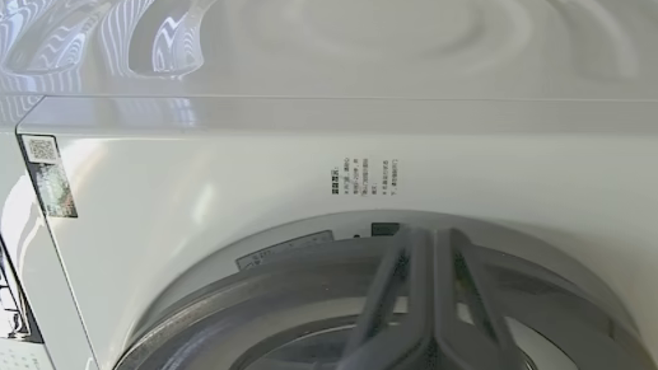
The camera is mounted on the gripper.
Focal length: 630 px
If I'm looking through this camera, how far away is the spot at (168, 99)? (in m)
Approximately 0.441 m.

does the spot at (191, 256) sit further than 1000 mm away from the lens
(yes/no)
No

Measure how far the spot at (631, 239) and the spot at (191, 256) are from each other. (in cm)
I get 31.4 cm.

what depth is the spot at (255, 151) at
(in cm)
The spot at (255, 151) sits about 40.7 cm away.

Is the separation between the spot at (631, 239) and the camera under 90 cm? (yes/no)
Yes

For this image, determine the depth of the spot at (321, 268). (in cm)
40.3 cm, roughly.

